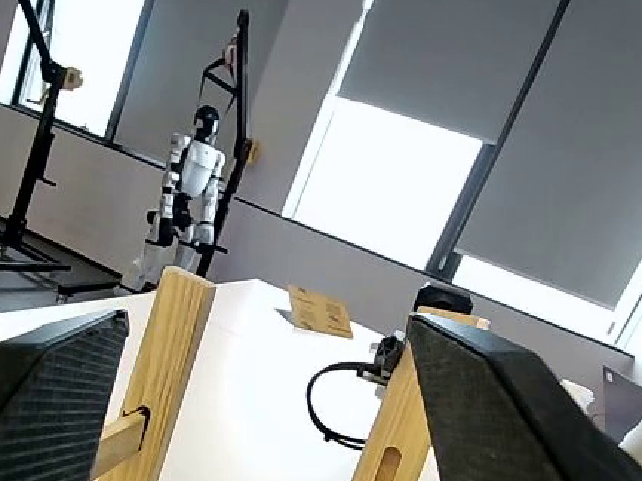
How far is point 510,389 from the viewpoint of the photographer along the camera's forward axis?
64 millimetres

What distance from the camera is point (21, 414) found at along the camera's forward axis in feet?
0.184

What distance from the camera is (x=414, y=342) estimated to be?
4.02 inches

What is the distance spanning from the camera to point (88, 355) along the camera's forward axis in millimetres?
77

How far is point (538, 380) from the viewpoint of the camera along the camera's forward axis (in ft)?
0.217

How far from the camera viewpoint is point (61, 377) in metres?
0.067

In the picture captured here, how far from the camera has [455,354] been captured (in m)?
0.079

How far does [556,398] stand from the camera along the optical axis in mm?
63

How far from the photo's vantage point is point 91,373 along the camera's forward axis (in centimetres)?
7.9
